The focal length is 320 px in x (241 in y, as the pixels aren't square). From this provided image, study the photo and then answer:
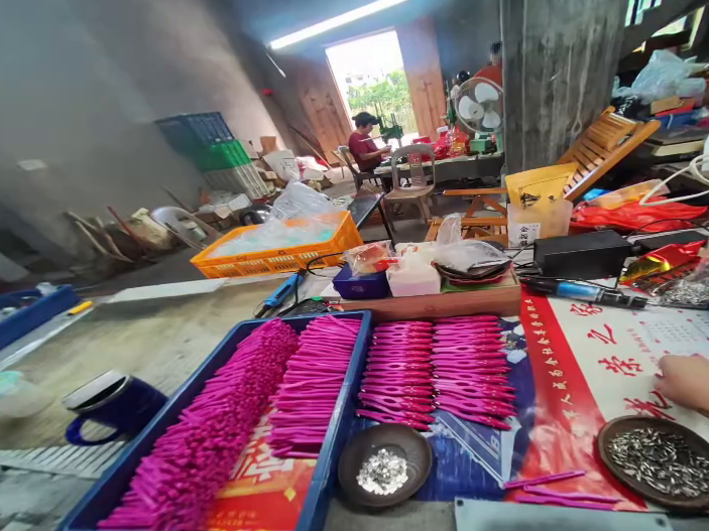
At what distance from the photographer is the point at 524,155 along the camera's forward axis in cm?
159.7

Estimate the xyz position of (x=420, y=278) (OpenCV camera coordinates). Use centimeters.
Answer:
(11.7, 3.1, 54.2)

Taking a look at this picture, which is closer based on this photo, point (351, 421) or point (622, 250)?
point (351, 421)

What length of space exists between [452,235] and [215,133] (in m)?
4.744

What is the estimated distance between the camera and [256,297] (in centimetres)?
93.6

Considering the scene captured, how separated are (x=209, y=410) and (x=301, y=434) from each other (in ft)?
0.455

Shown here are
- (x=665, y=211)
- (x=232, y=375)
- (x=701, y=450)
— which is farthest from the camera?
(x=665, y=211)

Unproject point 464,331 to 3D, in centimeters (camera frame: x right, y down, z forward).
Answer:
(19.7, 15.6, 52.8)

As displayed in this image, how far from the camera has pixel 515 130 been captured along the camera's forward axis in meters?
1.602

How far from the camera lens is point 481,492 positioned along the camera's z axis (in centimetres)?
29.6

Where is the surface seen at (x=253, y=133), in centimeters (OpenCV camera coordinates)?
(-132.2, -238.7, 511.4)

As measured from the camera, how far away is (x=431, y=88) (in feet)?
17.657

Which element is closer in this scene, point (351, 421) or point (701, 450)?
point (701, 450)

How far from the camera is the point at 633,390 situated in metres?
0.351

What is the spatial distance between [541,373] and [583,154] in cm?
138.4

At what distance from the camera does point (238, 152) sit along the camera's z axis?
4636 millimetres

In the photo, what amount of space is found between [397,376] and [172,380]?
490 millimetres

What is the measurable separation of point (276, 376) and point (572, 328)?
0.535 m

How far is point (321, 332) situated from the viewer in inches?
22.30

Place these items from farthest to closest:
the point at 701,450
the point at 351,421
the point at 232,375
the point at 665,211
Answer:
1. the point at 665,211
2. the point at 232,375
3. the point at 351,421
4. the point at 701,450

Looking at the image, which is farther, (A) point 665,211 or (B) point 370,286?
(A) point 665,211

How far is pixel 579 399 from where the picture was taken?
0.363 meters

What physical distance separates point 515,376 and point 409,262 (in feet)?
0.977
